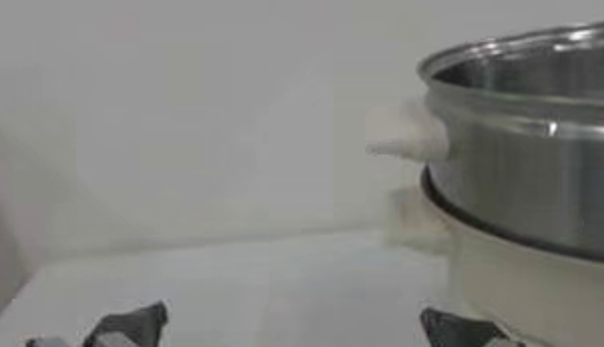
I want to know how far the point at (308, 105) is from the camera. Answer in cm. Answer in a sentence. From where the picture was taken, the point at (308, 105) is about 69.3 centimeters away.
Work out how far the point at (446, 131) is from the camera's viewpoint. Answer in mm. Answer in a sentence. The range from the camera to the point at (446, 131) is 361 millimeters.
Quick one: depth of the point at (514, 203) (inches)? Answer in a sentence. Measured from the camera, the point at (514, 203) is 12.9 inches away.
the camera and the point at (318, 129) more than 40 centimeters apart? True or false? true
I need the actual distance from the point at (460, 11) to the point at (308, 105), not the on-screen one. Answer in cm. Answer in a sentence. Measured point to point, the point at (460, 11) and the point at (308, 105) are 18.0 centimeters apart.
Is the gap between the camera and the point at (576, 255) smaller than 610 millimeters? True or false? true
